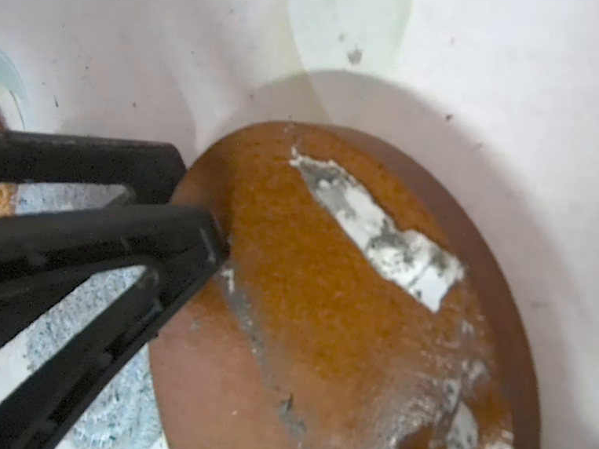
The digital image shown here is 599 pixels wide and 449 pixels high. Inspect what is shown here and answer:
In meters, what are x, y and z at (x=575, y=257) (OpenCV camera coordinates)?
(0.044, 0.005, 0.077)

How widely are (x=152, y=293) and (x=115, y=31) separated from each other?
0.091 metres

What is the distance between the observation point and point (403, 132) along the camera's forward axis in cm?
10.1

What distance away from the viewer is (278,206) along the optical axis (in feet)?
0.367

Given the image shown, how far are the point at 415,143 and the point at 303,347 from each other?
4.4 cm

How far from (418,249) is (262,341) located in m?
0.046

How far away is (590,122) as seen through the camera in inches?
2.93

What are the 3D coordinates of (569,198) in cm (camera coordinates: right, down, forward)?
(4.3, -0.4, 7.7)

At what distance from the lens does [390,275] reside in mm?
91

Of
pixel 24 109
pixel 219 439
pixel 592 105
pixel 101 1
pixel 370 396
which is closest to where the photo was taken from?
pixel 592 105

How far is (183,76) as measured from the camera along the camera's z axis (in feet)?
0.504

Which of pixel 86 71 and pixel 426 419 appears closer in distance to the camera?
pixel 426 419

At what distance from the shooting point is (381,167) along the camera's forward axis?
0.303ft

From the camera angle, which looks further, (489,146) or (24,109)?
(24,109)

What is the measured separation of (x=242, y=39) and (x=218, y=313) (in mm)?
61

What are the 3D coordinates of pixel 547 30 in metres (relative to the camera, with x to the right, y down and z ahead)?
(0.040, -0.029, 0.078)

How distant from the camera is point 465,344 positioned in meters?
0.081

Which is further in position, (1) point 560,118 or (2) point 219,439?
(2) point 219,439

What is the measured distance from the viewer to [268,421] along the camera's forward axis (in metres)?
0.119

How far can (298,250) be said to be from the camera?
0.355 feet

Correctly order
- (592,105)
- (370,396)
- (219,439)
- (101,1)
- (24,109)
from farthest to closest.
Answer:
(24,109), (101,1), (219,439), (370,396), (592,105)

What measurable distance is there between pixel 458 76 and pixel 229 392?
0.084 metres
